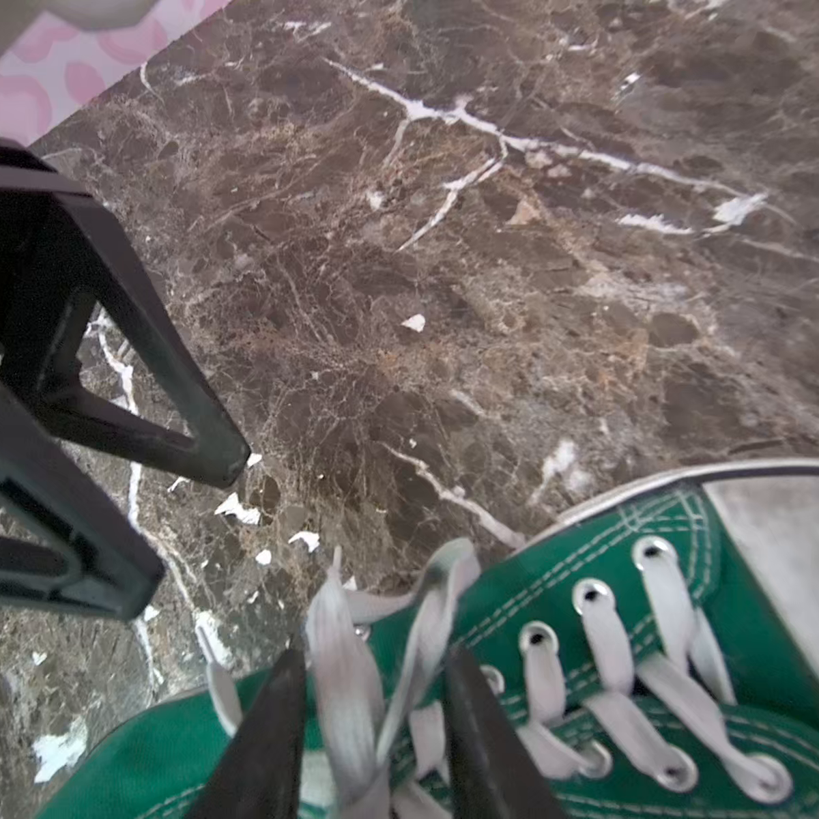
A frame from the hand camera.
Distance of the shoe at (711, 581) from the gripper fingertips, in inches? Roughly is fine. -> 3 in
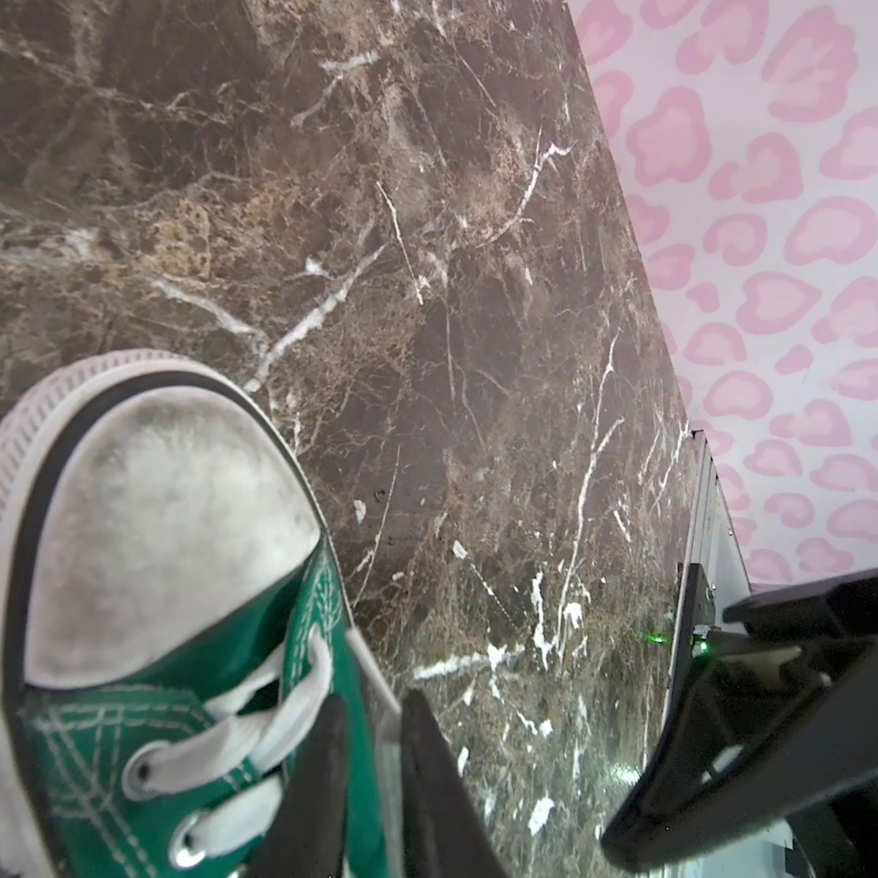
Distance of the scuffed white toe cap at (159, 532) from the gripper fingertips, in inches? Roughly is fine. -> 2 in
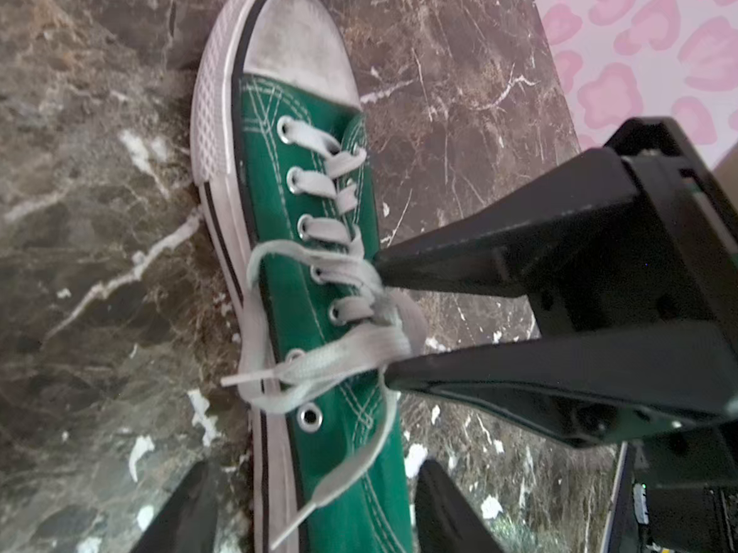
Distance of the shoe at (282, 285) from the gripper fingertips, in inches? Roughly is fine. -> 3 in
